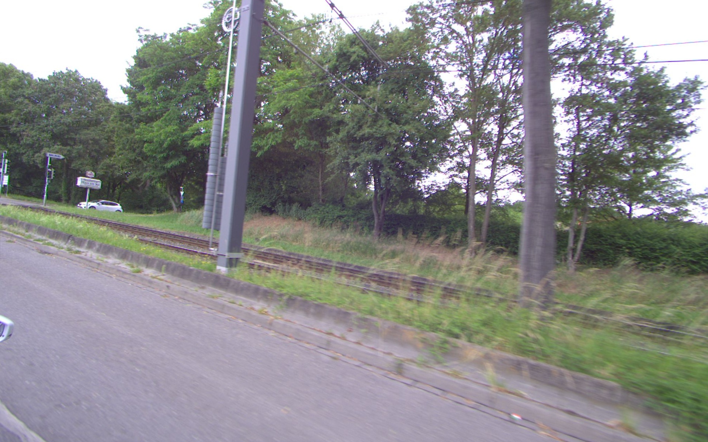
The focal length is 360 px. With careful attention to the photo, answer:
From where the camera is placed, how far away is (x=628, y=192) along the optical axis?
1458cm

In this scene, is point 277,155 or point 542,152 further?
point 277,155

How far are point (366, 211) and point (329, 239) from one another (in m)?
4.57

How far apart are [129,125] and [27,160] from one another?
19850mm

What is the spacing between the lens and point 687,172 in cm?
1787

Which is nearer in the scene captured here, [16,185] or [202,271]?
[202,271]

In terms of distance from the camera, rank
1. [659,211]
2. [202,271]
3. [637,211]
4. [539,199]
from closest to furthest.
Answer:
1. [539,199]
2. [202,271]
3. [637,211]
4. [659,211]

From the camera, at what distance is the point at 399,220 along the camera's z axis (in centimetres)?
2023

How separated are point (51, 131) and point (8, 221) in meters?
34.5

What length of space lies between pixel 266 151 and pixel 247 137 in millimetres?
18480

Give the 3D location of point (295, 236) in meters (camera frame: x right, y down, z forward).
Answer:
(-3.18, 0.27, 19.26)

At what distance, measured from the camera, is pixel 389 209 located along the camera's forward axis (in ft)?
74.9

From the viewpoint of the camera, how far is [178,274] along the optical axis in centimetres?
698

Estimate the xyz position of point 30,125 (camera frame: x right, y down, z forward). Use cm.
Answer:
(-3417, -1065, 3823)

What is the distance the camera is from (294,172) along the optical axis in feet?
91.3

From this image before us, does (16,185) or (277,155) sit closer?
(277,155)

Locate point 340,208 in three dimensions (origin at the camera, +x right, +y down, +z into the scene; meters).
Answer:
(-0.94, -1.31, 22.20)

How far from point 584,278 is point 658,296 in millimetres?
2413

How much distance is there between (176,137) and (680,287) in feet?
89.1

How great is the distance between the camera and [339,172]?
1898cm

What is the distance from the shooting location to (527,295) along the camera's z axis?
490 centimetres

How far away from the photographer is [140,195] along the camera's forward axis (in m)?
50.9

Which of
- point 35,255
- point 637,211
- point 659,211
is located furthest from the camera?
point 659,211
